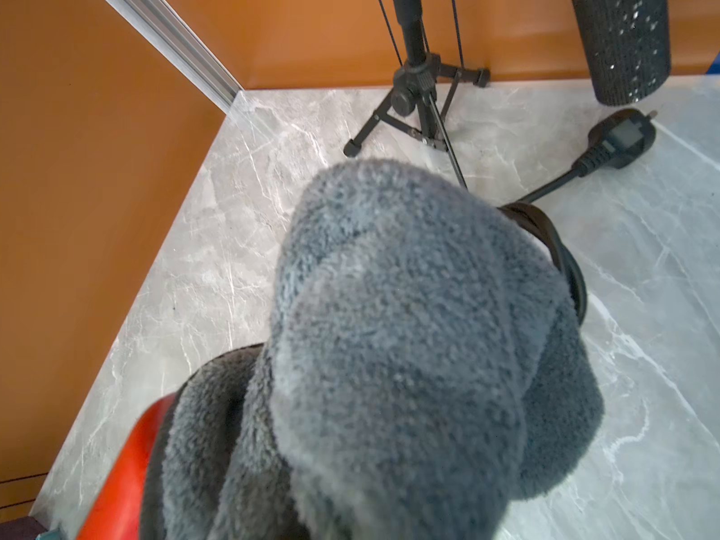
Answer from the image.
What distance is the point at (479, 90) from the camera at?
30.6 cm

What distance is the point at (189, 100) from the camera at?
50.4 cm

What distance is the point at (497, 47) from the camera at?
28.9 cm

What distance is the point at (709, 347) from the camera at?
18.3 cm

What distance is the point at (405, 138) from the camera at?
33.0 cm

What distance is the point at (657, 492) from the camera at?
17.6 cm

